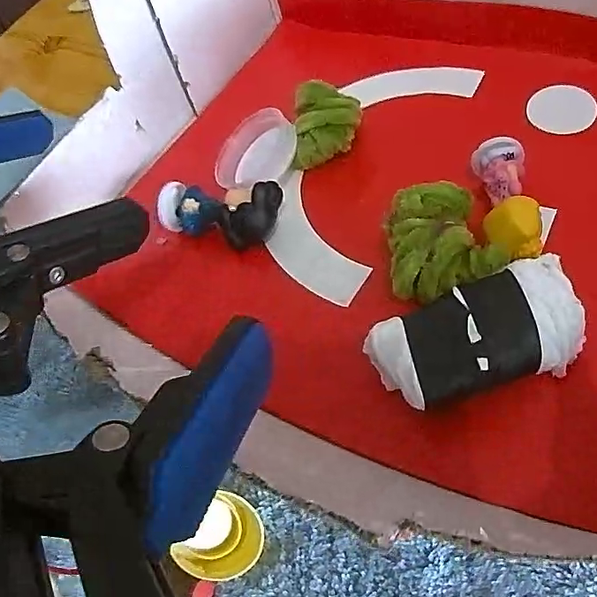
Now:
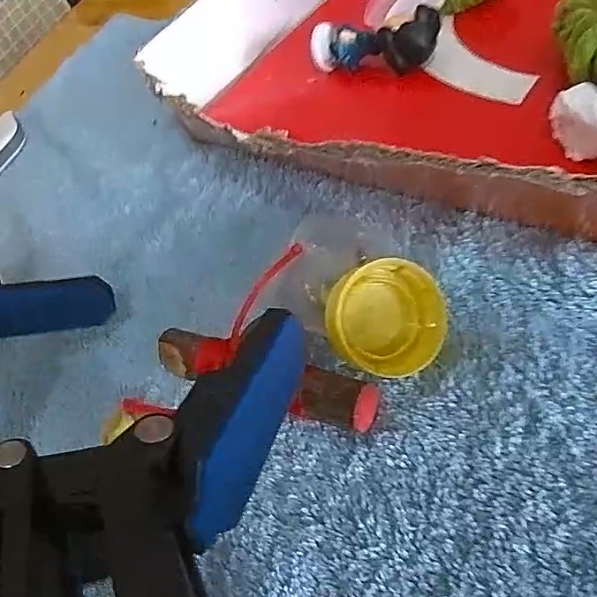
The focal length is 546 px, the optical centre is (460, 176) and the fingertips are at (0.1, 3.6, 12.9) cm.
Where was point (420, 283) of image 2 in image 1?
[242, 503]
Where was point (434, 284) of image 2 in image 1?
[252, 508]
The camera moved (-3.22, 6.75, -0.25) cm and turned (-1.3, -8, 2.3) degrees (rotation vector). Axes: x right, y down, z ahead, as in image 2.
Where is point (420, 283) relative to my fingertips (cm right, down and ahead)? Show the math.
Match in image 1: (242, 503)
Lens distortion: too large to triangulate
Depth by eye ≈ 14.0 cm
Right of the camera = (x − centre x) × depth ÷ focal length = (420 − 460) × 14.0 ÷ 546 = -1.0 cm
Down from the camera = (y − centre y) × depth ÷ focal length = (283 − 176) × 14.0 ÷ 546 = 2.7 cm
From the fingertips = (right, down, depth) − fingertips = (-1.0, 2.7, 14.0) − (0.1, 3.6, 12.9) = (-1.1, -0.9, 1.1) cm
If I closed now, would that point be between the fingertips? maybe
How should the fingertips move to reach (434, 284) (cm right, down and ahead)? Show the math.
Match in image 1: (252, 508)
Lens distortion: too large to triangulate
Depth by eye ≈ 14.0 cm
Right of the camera = (x − centre x) × depth ÷ focal length = (434 − 460) × 14.0 ÷ 546 = -0.7 cm
Down from the camera = (y − centre y) × depth ÷ focal length = (284 − 176) × 14.0 ÷ 546 = 2.8 cm
From the fingertips = (right, down, depth) − fingertips = (-0.7, 2.8, 14.0) − (0.1, 3.6, 12.9) = (-0.8, -0.8, 1.1) cm
If I closed now, would that point be between the fingertips? maybe
